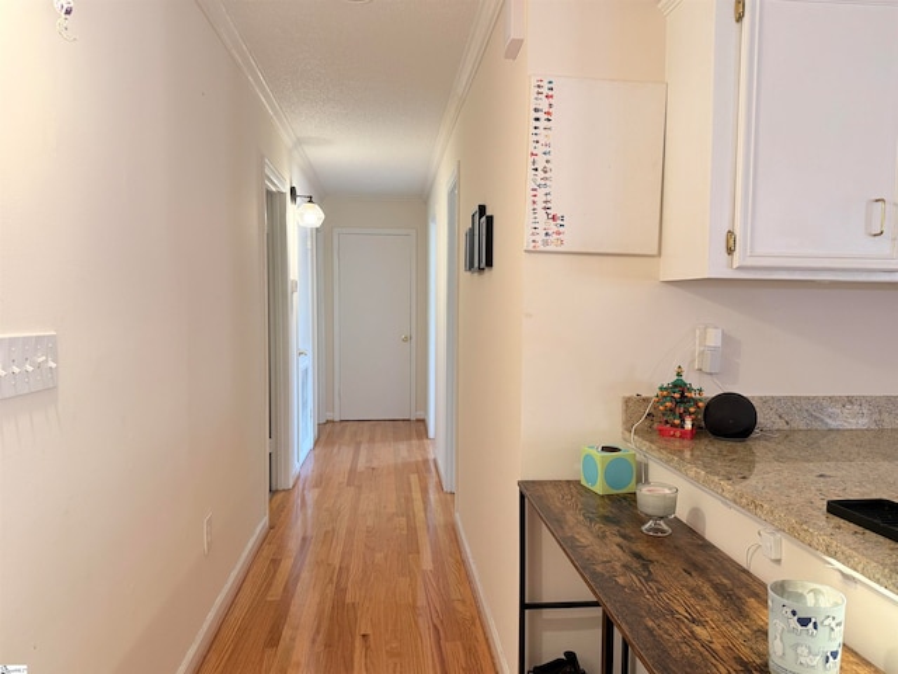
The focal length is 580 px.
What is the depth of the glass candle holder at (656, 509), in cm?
136.2
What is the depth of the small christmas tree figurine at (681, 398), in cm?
164.0
